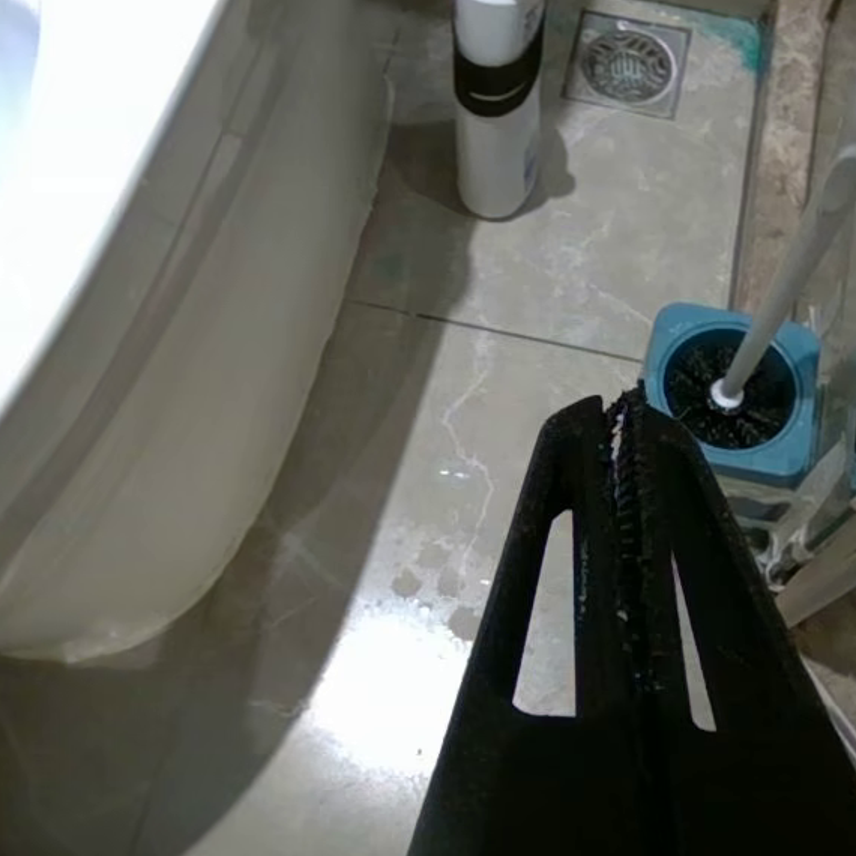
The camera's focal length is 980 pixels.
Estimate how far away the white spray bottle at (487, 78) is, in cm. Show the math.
Actual size ≈ 5.8 cm
Endpoints: (452, 78), (538, 78)
Size in the image = 538 − 452 = 86 px
Distance = focal length × actual size / size in the image = 980 × 5.8 / 86 = 66.1 cm
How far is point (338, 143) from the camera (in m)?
0.690
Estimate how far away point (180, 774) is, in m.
0.658
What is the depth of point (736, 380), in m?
0.553
